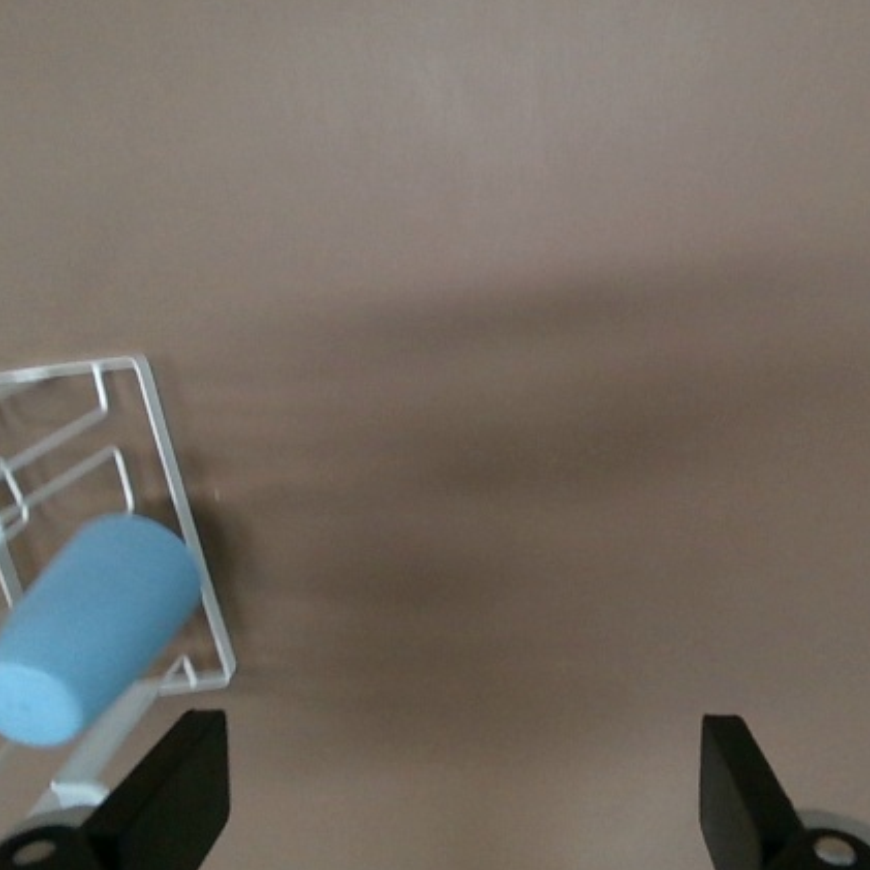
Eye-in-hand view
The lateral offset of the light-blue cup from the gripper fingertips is 20.5 cm to the left.
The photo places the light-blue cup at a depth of 42.2 cm.
